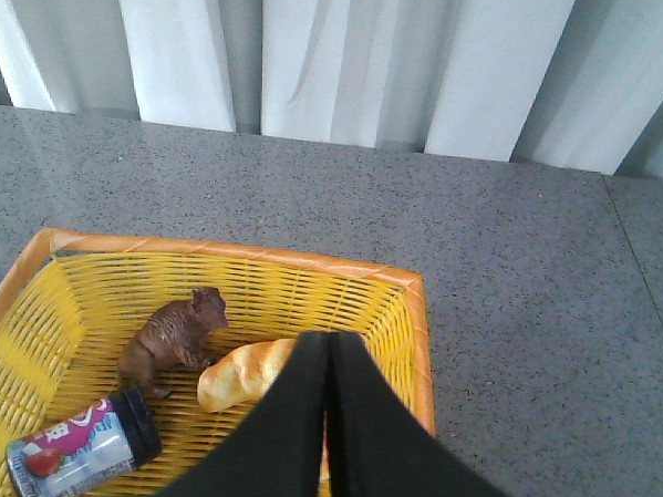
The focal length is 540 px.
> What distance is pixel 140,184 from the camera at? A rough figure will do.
21 inches
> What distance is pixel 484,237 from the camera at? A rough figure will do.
21 inches
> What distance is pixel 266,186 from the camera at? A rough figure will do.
22 inches
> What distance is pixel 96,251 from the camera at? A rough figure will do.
16 inches
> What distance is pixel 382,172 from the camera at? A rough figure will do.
23 inches
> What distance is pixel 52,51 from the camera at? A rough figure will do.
21 inches
